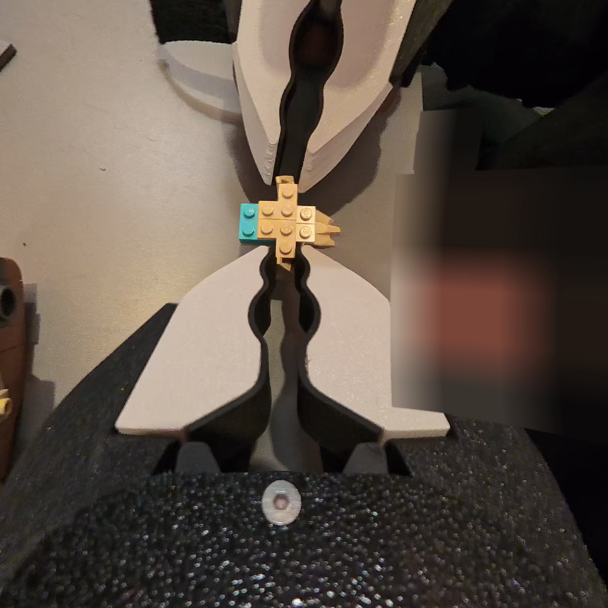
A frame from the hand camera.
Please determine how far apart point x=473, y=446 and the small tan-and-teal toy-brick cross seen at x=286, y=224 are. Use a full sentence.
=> The estimated distance from the small tan-and-teal toy-brick cross seen at x=286, y=224 to point x=473, y=446 is 9.9 cm.
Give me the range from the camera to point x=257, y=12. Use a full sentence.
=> Seen from the camera, point x=257, y=12 lies at a depth of 11.5 cm.
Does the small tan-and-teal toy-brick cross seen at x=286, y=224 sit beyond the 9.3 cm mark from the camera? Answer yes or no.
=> Yes.
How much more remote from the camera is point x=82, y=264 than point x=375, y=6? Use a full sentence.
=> Taking point x=375, y=6 as the reference, point x=82, y=264 is farther away by 2.2 cm.
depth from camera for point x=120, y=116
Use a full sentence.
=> The depth of point x=120, y=116 is 15.8 cm.
